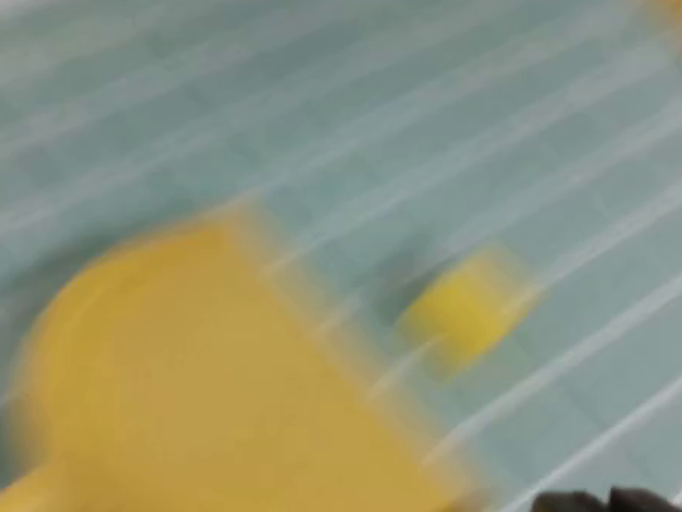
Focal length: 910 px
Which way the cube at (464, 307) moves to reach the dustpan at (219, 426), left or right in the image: left.
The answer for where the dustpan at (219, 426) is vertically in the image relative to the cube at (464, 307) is down.
